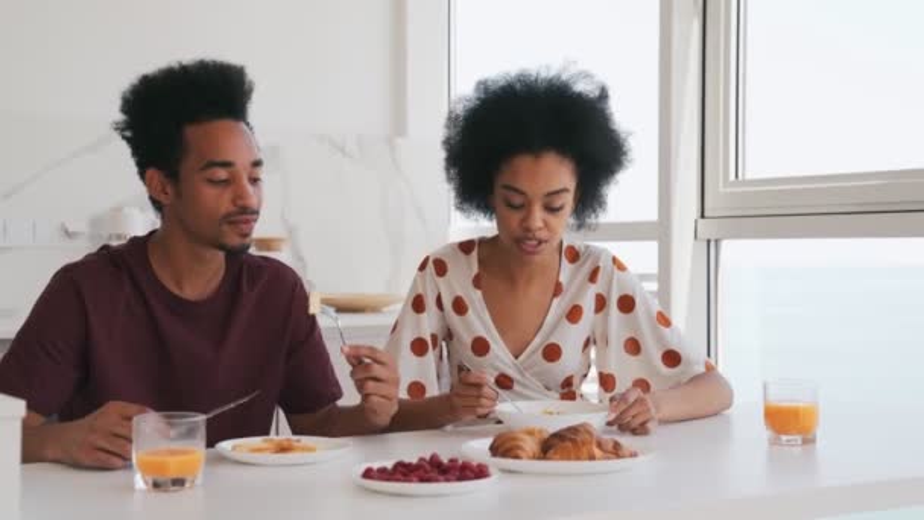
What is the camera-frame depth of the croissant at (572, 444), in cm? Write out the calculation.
Edges: (542, 453), (602, 453)
True span across the view ≈ 8.0 cm
Span in pixels = 602 - 542 = 60 px
Focal length ≈ 1210 px
Depth = focal length * true span / span in pixels = 1210 * 8.0 / 60 = 161.3 cm
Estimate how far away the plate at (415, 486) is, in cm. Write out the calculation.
Edges: (354, 471), (491, 485)
True span across the view ≈ 16.1 cm
Span in pixels = sqrt((491 - 354)^2 + (485 - 471)^2) = 138 px
Depth = focal length * true span / span in pixels = 1210 * 16.1 / 138 = 141.2 cm
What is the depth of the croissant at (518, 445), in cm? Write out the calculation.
Edges: (490, 443), (544, 443)
True span across the view ≈ 7.2 cm
Span in pixels = 544 - 490 = 54 px
Depth = focal length * true span / span in pixels = 1210 * 7.2 / 54 = 161.3 cm
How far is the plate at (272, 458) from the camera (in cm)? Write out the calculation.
Edges: (214, 449), (347, 449)
True span across the view ≈ 17.8 cm
Span in pixels = 347 - 214 = 133 px
Depth = focal length * true span / span in pixels = 1210 * 17.8 / 133 = 161.9 cm
